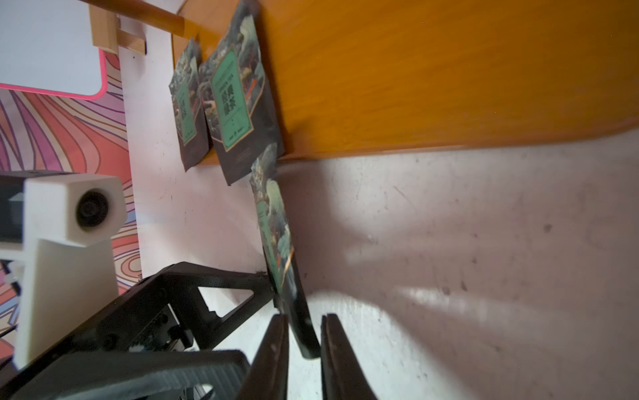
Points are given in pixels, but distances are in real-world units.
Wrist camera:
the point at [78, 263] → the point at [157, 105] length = 0.273 metres
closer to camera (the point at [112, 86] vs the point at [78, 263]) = the point at [78, 263]
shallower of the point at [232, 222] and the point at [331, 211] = the point at [331, 211]
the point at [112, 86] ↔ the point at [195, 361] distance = 0.690 metres
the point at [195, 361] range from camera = 0.094 metres
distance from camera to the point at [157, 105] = 0.323 metres
